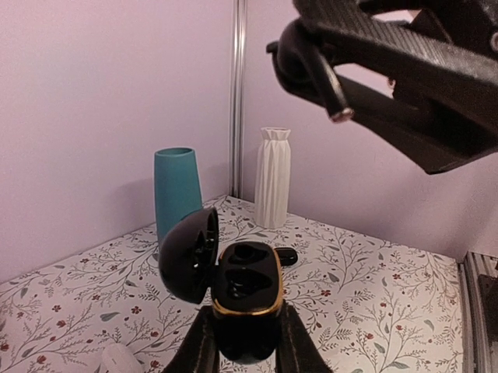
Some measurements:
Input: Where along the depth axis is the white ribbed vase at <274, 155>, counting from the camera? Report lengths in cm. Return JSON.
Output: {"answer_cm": 59.1}
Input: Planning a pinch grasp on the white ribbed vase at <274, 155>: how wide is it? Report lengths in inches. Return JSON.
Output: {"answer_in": 3.0}
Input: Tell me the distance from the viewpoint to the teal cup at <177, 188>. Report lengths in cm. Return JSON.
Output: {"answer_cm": 43.5}
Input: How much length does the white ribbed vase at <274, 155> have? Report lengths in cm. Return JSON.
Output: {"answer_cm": 24.2}
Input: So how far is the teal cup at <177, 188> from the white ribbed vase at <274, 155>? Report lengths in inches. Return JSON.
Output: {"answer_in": 9.8}
